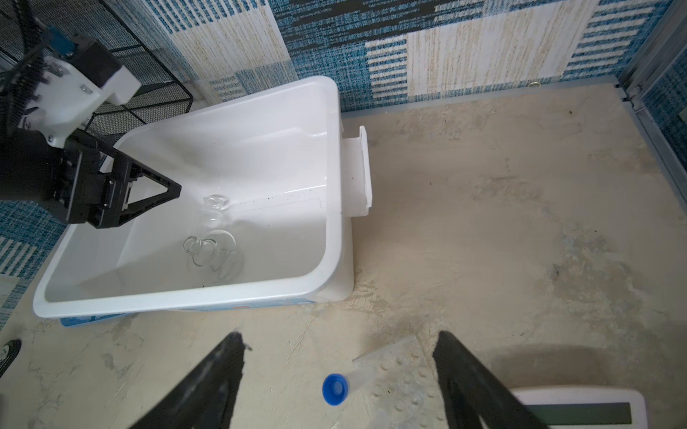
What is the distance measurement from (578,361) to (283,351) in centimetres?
33.1

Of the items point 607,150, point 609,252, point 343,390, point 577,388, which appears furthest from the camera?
point 607,150

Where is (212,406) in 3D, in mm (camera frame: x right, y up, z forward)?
(-40, -58, 76)

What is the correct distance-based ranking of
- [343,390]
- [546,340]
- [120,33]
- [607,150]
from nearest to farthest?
[343,390], [546,340], [607,150], [120,33]

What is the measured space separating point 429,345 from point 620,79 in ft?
1.681

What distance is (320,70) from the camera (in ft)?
1.532

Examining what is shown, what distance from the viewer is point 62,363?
0.409m

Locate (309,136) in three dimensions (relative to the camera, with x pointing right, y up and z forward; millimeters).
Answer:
(-43, 99, 341)

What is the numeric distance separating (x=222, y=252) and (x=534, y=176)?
1.645 ft

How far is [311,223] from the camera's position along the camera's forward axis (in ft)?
1.320

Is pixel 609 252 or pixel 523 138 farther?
pixel 523 138

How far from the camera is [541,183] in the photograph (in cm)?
33.6

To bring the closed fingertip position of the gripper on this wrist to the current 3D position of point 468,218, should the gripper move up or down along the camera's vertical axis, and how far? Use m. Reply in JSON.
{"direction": "up", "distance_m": 0.041}

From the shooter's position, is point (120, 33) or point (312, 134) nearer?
point (312, 134)

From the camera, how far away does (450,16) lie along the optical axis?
37.0cm

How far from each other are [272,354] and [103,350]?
12.26 inches

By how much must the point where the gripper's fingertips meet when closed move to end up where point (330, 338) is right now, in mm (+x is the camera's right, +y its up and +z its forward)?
(-12, -106, 224)

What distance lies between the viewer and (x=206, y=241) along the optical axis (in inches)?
17.43

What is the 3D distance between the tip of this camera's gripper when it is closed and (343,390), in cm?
8.3

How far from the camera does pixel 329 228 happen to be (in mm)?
192

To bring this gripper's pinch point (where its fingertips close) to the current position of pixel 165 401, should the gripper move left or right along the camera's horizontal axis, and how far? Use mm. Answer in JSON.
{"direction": "left", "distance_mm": 44}

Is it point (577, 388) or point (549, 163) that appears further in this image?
point (549, 163)

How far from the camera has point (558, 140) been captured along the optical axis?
357 millimetres

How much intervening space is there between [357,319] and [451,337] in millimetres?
249

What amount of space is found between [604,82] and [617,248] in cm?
28.9

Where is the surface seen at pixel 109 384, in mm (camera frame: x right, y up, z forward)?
(-354, -249, 371)

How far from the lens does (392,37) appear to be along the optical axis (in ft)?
1.326
